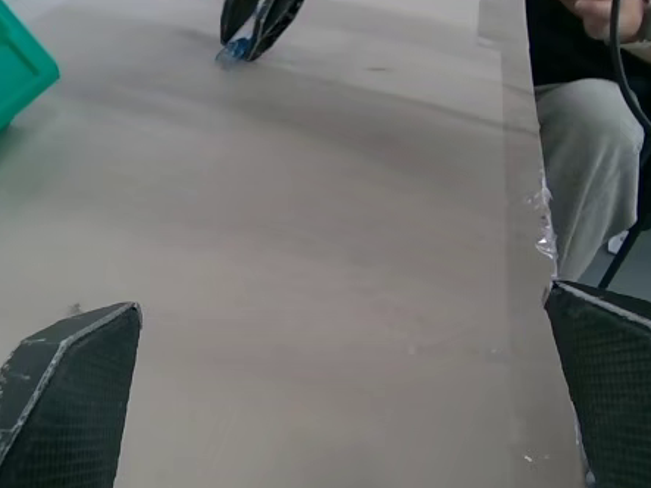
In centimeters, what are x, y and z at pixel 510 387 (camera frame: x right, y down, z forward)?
(6.2, 4.8, 19.4)

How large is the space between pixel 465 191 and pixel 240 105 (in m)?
0.135

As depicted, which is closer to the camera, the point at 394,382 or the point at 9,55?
the point at 394,382

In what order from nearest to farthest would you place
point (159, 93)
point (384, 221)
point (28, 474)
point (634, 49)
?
point (28, 474) → point (384, 221) → point (159, 93) → point (634, 49)

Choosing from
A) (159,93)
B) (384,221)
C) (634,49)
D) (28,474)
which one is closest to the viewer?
(28,474)

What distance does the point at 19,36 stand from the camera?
0.266 m

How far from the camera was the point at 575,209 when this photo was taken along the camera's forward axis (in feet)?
2.984

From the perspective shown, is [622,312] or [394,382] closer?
[622,312]

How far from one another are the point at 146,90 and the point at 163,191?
0.106 metres

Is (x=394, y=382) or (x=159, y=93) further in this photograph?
(x=159, y=93)

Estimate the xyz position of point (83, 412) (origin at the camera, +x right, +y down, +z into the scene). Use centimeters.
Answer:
(-3.2, 2.2, 7.2)

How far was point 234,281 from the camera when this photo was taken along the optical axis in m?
0.215

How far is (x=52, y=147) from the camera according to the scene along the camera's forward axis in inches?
10.79

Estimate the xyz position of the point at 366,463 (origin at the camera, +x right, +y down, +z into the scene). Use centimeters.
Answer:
(1.2, 6.2, 16.0)

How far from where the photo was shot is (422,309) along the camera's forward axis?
219 mm

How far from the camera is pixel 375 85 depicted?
37.9 centimetres

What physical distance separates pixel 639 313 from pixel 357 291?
145 millimetres

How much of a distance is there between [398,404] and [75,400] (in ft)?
0.416

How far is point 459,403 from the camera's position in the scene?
18.4 cm

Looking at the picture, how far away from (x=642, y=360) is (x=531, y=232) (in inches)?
8.04

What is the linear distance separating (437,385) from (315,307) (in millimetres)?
51

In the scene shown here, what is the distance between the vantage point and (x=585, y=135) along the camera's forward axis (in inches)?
35.19

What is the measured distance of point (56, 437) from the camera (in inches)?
2.55
